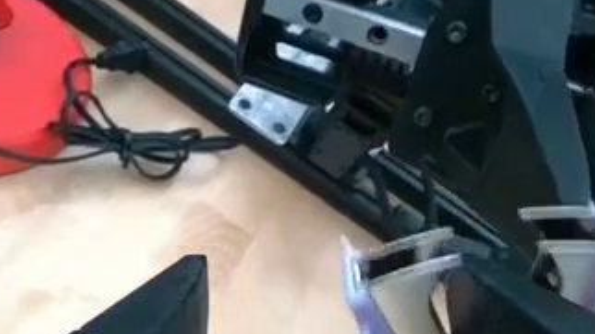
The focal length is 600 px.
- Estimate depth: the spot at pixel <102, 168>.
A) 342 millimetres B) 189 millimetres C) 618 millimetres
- A)
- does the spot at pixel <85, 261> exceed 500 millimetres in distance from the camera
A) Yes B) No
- B)
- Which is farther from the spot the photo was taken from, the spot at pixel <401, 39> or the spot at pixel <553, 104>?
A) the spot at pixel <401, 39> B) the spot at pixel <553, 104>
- A)
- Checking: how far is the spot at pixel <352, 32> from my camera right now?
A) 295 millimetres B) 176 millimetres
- B)
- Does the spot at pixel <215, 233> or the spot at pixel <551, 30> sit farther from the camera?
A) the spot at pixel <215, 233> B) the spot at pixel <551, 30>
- A)
